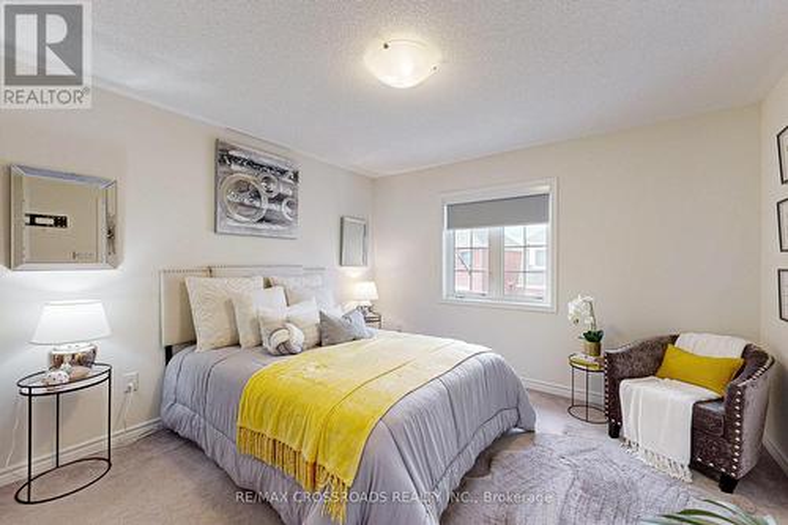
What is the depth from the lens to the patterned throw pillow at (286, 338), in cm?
236.3
